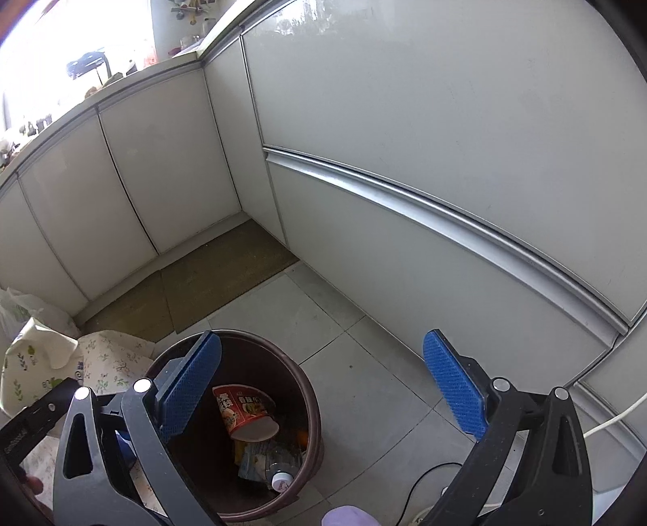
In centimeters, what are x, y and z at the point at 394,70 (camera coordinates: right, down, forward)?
(7.5, -20.8, 20.1)

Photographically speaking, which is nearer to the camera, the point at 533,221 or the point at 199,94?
the point at 533,221

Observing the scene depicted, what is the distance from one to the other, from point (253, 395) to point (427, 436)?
1.190 ft

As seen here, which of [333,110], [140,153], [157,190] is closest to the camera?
[333,110]

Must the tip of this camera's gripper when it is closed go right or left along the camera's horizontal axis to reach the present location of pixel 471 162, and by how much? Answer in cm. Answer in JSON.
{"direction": "right", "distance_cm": 14.2}

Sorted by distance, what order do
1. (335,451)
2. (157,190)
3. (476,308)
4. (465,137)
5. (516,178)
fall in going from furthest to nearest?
(157,190) → (335,451) → (476,308) → (465,137) → (516,178)

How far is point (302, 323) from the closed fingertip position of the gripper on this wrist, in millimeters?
547

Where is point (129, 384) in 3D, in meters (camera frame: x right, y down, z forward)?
(-0.340, 0.210, 0.297)

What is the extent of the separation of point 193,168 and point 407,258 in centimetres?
82.4

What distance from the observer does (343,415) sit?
46.5 cm

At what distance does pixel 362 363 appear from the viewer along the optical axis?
553 mm

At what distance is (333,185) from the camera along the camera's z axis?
1.325 ft

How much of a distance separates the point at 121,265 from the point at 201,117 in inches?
25.46

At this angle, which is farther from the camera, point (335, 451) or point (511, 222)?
point (335, 451)

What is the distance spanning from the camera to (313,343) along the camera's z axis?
0.61 m

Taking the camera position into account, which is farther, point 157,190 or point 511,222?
point 157,190

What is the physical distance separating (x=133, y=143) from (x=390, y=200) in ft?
2.78

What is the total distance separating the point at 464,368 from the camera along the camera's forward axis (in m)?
0.07

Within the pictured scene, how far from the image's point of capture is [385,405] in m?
0.47

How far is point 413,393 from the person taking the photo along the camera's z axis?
0.48 m

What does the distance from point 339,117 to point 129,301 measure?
102.2 centimetres

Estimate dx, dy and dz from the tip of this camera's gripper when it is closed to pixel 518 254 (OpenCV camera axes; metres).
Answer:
(0.193, -0.046, 0.064)

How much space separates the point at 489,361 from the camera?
288 millimetres

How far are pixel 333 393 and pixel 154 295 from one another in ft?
2.49

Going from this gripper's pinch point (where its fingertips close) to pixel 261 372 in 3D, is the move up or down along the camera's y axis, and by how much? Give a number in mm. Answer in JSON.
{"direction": "down", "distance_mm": 135}

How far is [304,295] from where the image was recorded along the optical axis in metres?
0.73

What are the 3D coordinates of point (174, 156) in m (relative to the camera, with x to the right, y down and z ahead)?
(-0.535, -0.384, 0.717)
